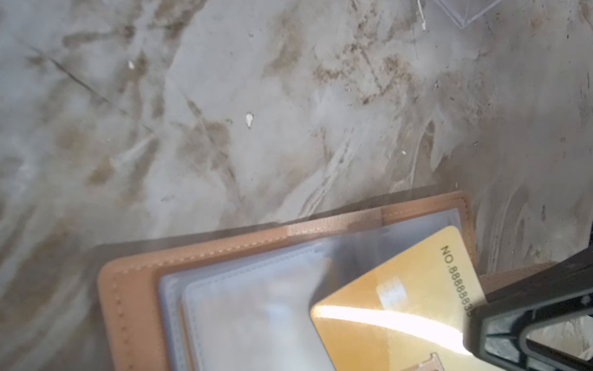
<question>What's the distance from my viewpoint to the surface at x=254, y=305, in cm?</question>
<answer>10.1</answer>
<question>What's the z-distance of the surface at x=490, y=215 from the camera, in cm?</question>
<answer>20.2</answer>
<question>Where along the depth axis is the surface at x=212, y=284, counting from the camera, in cm?</question>
<answer>9.4</answer>
<question>Determine the distance from the surface at x=254, y=305 to the surface at x=406, y=77. Give it in cm.</question>
<answer>11.7</answer>
<question>How far off is the surface at x=217, y=196 from whoever took this picture, in cm?</question>
<answer>10.7</answer>
<question>Is the surface at x=269, y=194 in excess of 7 cm from the lens? Answer yes or no.</question>
<answer>yes</answer>
<question>How far away from the viewer does the surface at x=201, y=352 sit, in cm?</question>
<answer>8.9</answer>
<question>Between the surface at x=201, y=352 and the surface at x=217, y=196, how far is it, in cm?</question>
<answer>4.2</answer>
